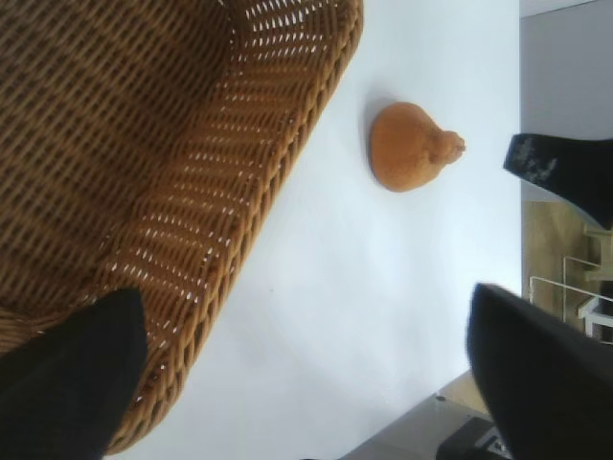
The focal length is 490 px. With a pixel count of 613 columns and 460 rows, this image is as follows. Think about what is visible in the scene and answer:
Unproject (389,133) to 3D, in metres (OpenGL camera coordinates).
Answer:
(0.072, 0.079, -0.465)

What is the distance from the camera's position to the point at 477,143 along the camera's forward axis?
2.034 ft

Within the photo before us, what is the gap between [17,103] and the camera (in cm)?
24.6

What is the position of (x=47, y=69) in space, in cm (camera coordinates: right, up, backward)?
(-13.5, 7.5, -25.3)

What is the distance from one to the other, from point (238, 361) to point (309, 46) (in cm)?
23.6

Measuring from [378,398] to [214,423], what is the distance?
0.672 feet

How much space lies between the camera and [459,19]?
1.844 ft

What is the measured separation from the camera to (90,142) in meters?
0.271

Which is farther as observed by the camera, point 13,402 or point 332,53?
point 332,53

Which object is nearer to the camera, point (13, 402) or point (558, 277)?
point (13, 402)

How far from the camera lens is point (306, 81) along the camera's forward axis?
28.5 centimetres

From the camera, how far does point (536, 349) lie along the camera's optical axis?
89mm

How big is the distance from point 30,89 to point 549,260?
10.899ft

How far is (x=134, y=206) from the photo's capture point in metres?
0.289

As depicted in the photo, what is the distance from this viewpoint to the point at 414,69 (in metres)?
0.510

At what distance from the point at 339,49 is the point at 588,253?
152.80 inches

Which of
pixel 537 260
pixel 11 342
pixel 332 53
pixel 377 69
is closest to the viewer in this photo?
pixel 11 342

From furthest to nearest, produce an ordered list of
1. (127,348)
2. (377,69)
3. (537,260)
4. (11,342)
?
(537,260) > (377,69) > (11,342) > (127,348)

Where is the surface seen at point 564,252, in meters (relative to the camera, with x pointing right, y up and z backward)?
(1.666, -0.233, -3.295)

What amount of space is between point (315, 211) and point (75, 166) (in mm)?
208

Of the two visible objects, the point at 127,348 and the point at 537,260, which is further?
the point at 537,260

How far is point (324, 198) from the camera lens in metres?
0.434

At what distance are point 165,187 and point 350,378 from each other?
0.922 feet
